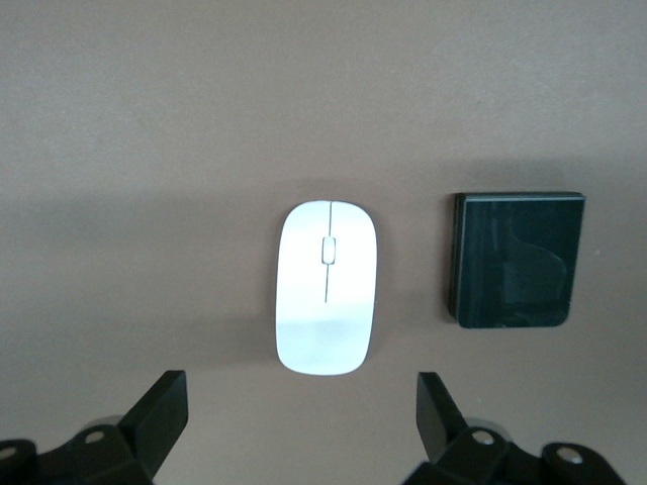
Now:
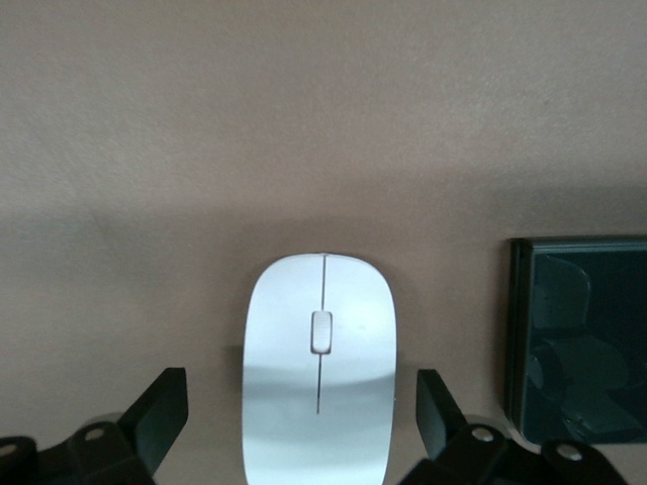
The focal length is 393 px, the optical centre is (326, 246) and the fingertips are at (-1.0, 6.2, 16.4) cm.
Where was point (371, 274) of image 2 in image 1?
[361, 214]
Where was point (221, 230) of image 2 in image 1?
[260, 185]
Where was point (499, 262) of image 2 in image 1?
[446, 208]
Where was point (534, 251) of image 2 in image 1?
[466, 200]
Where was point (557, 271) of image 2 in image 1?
[481, 213]
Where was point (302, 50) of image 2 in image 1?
[317, 63]
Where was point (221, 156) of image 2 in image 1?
[262, 134]
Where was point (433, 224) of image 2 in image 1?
[402, 183]
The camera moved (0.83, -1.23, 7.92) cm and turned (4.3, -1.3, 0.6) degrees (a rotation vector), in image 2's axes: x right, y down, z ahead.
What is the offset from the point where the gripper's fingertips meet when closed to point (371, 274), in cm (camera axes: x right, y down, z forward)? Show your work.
Same point in image 1: (361, 214)
Lens distortion: small
With the camera's turn undone = (361, 214) rotated by (-4.3, 1.3, -0.6) degrees = (370, 243)
Parallax in y = 243 - 274 = -31 px
Pixels from centre = 243 - 246 = -3 px
Depth = (focal length * move down - pixels from centre * move ahead) / parallax = (393 * (-1.23) - (-3) * 7.92) / (-31) = (-483.39 - (-23.76)) / (-31) = -459.63 / (-31) = 14.8 cm
Right of the camera = (x - centre x) * depth / focal length = (371 - 326) * 14.8 / 393 = 1.7 cm
Down from the camera = (y - centre y) * depth / focal length = (274 - 246) * 14.8 / 393 = 1.1 cm
Offset = (right, down, depth) - fingertips = (1.7, 1.1, 14.8) - (-1.0, 6.2, 16.4) = (2.7, -5.1, -1.6) cm
Between the fingers? no
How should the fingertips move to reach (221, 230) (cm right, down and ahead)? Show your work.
Same point in image 1: (260, 185)
Lens distortion: small
With the camera's turn undone = (260, 185) rotated by (-4.3, 1.3, -0.6) degrees = (269, 216)
Parallax in x = 269 - 221 = 48 px
Pixels from centre = 269 - 326 = -57 px
Depth = (focal length * move right - pixels from centre * move ahead) / parallax = (393 * 0.83 - (-57) * 7.92) / 48 = (326.19 - (-451.44)) / 48 = 777.63 / 48 = 16.2 cm
Right of the camera = (x - centre x) * depth / focal length = (221 - 326) * 16.2 / 393 = -4.3 cm
Down from the camera = (y - centre y) * depth / focal length = (230 - 246) * 16.2 / 393 = -0.7 cm
Offset = (right, down, depth) - fingertips = (-4.3, -0.7, 16.2) - (-1.0, 6.2, 16.4) = (-3.3, -6.9, -0.2) cm
Between the fingers? no
